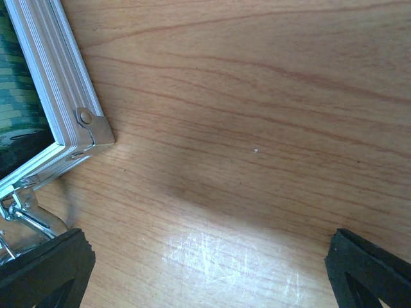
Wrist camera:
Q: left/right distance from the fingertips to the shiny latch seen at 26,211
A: It comes to 9.3 centimetres to the left.
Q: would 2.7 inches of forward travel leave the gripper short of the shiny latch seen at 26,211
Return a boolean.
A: false
